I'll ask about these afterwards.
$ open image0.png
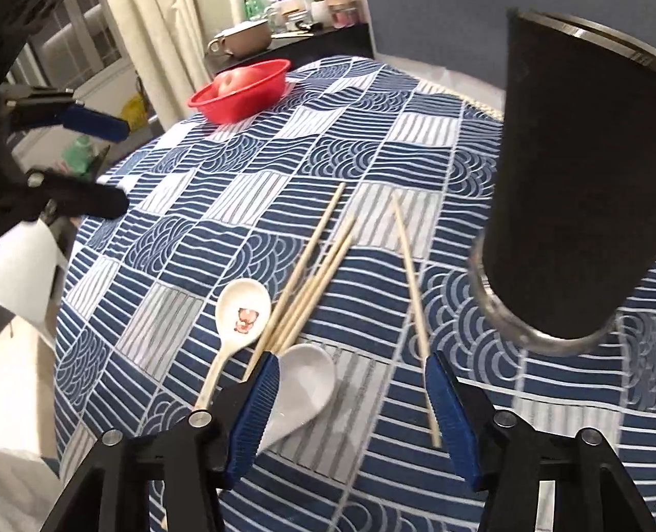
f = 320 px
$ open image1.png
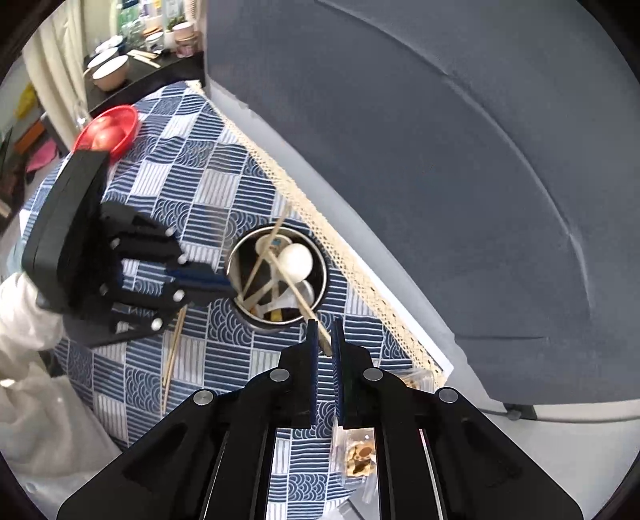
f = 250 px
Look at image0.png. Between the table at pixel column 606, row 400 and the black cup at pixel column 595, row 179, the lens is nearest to the black cup.
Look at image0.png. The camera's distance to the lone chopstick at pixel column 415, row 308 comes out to 18.2cm.
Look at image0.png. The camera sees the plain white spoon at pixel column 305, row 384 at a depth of 15.5cm.
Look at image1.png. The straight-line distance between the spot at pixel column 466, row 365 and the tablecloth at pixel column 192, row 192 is 65.7cm.
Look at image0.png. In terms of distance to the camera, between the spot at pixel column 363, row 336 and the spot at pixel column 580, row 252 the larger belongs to the spot at pixel column 363, row 336.
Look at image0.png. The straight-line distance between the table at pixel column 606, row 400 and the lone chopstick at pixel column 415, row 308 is 13.4cm.
